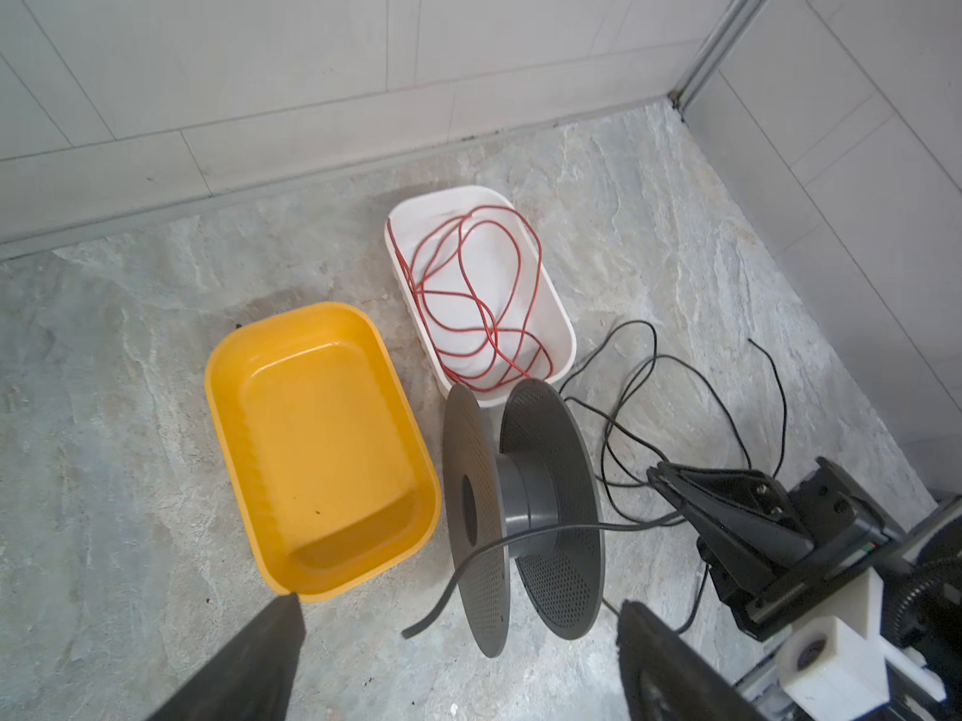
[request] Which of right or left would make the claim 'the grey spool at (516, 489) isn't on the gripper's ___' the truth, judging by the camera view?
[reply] left
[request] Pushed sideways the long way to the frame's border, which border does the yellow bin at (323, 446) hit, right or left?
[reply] right
